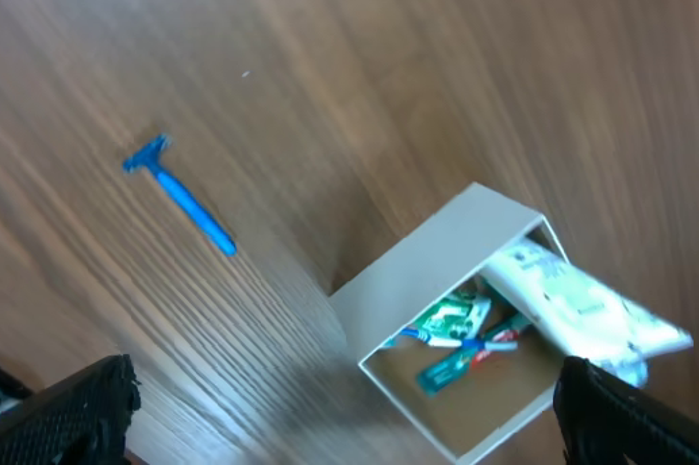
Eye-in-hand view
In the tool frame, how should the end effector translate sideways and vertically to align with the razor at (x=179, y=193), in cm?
13.4 centimetres left and 6.0 centimetres down.
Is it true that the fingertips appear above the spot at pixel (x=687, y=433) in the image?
Yes.
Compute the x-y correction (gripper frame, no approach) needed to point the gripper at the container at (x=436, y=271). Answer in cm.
7.3 centimetres right and 12.4 centimetres down.
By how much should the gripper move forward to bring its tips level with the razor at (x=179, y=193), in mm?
250 millimetres.
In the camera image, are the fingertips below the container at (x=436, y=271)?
Yes.
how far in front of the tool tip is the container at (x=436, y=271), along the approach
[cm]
23.9 centimetres.
